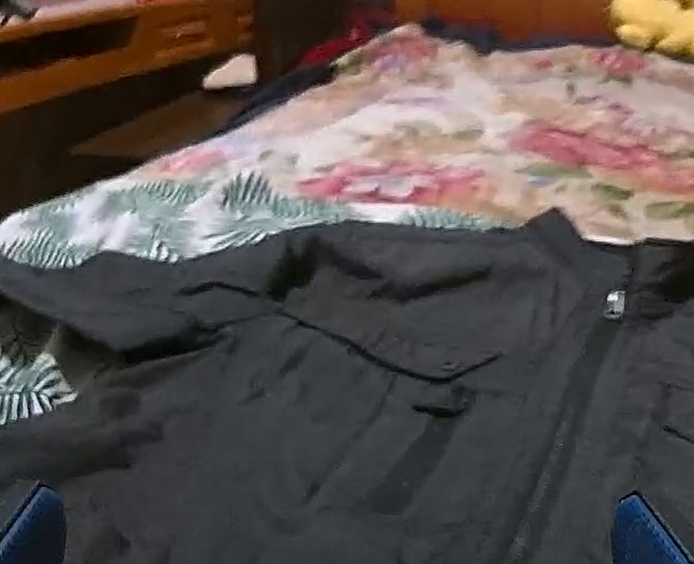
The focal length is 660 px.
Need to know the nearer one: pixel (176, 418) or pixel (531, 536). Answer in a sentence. Between pixel (176, 418) and pixel (531, 536), the one closer to the camera is pixel (531, 536).
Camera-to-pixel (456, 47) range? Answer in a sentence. The depth of pixel (456, 47) is 61.5 inches.
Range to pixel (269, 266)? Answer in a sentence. The z-distance from the camera to pixel (269, 266) is 18.4 inches.
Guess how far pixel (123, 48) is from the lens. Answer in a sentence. Pixel (123, 48) lies at roughly 59.8 inches from the camera.
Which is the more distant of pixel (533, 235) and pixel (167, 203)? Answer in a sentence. Depth comparison of pixel (533, 235) and pixel (167, 203): the farther is pixel (167, 203).
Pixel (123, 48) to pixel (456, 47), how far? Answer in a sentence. Pixel (123, 48) and pixel (456, 47) are 32.8 inches apart.
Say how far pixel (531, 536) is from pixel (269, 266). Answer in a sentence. The 3D distance between pixel (531, 536) and pixel (269, 266) comes to 10.7 inches.
